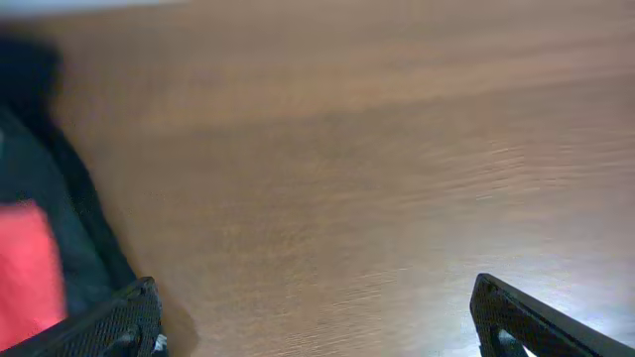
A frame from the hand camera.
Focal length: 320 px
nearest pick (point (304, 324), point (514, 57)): point (304, 324)
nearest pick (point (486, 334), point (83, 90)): point (486, 334)
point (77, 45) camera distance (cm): 30.7
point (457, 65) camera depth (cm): 32.6
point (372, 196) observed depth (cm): 30.0
